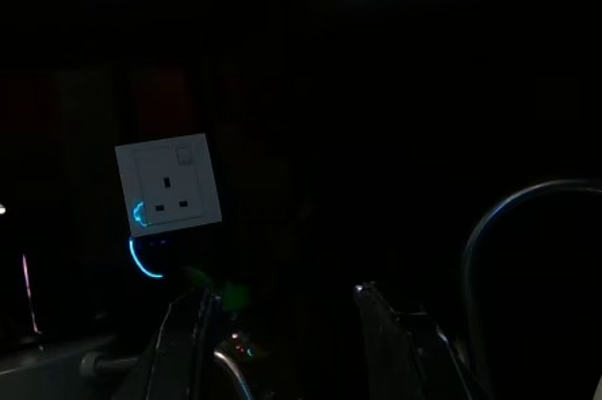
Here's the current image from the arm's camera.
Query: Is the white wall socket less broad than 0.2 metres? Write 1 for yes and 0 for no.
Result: 1
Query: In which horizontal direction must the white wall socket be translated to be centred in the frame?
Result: right
